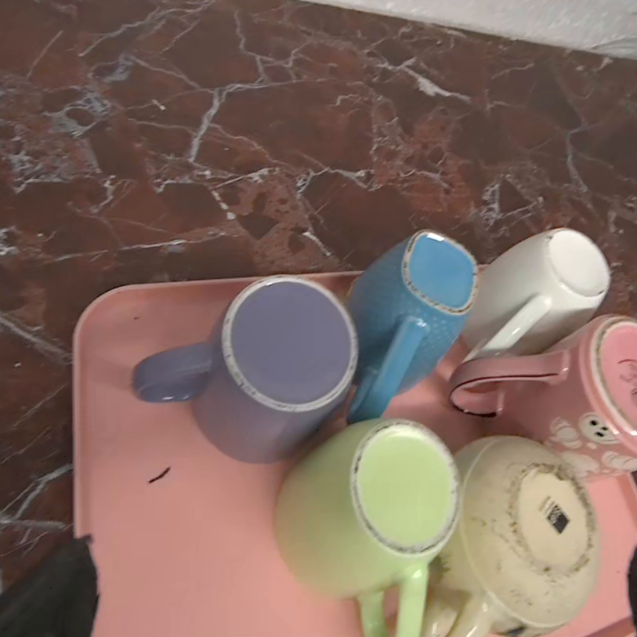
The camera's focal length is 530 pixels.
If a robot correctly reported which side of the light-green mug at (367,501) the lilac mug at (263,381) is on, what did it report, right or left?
left
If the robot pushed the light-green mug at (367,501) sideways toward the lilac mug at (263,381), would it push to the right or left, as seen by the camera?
left
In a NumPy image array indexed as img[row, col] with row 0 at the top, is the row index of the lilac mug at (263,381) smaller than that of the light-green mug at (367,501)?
yes
